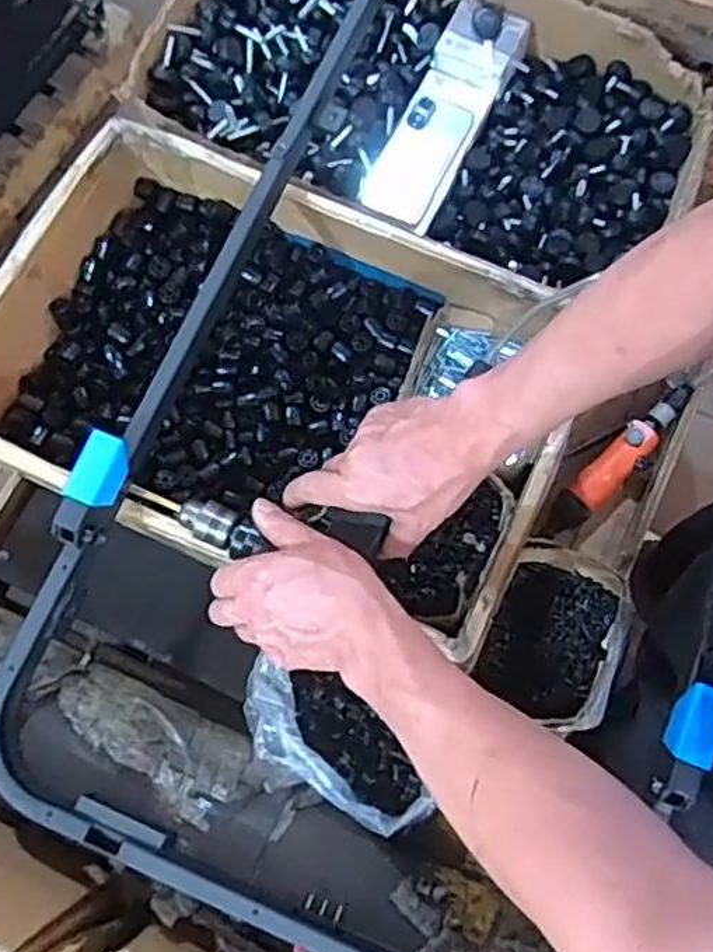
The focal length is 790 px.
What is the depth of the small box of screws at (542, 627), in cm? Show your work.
Opposite edges: (595, 562), (528, 717)
True span ≈ 16.6 cm
Span in pixels = sqrt((595 - 528)^2 + (717 - 562)^2) = 169 px
Depth = focal length * true span / span in pixels = 790 * 16.6 / 169 = 77.6 cm
